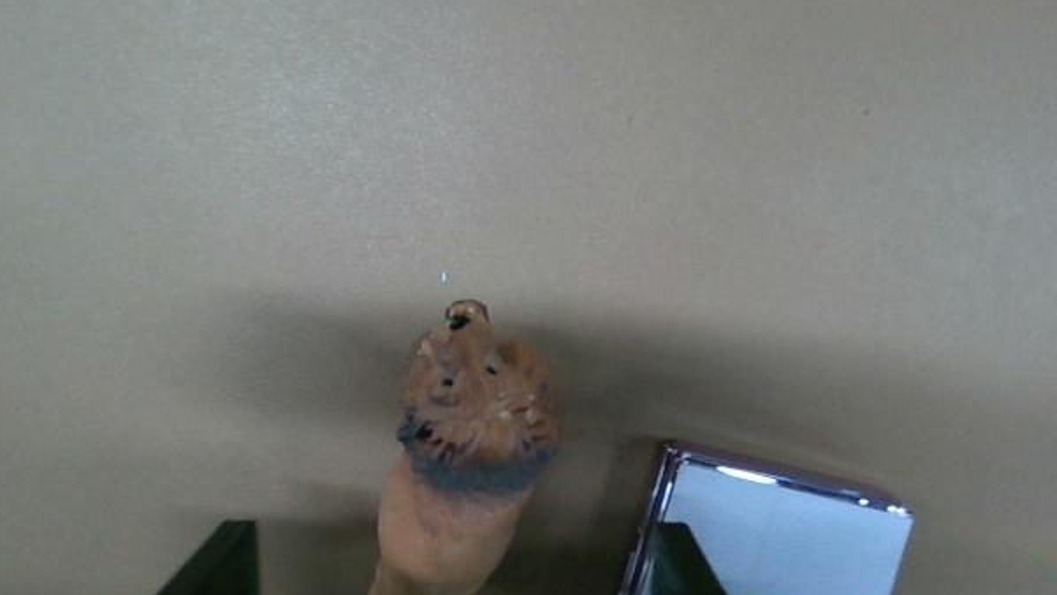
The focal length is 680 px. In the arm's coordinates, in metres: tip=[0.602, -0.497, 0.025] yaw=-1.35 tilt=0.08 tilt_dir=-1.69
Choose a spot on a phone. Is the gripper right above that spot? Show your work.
Phone: pixel (804, 544)
Where the gripper would land: (457, 538)
Gap right in the image ≈ 0.097 m
Gap up in the image ≈ -0.016 m
Image right, in the arm's axes = (cos(yaw), sin(yaw)) = (cos(-1.35), sin(-1.35)) = (0.219, -0.976)
Image up, in the arm's axes = (-sin(yaw), cos(yaw)) = (0.976, 0.219)
Move = gap right × image right + gap up × image up = 0.097 × (0.219, -0.976) + (-0.016) × (0.976, 0.219) = (0.006, -0.098) m
Target = tip + move = (0.602, -0.497) + (0.006, -0.098) = (0.608, -0.595) m
Length of the move = √(0.006² + (-0.098)²) = 0.098 m
Lined up (within 0.02 m)? 0.098 ≥ 0.02, so no
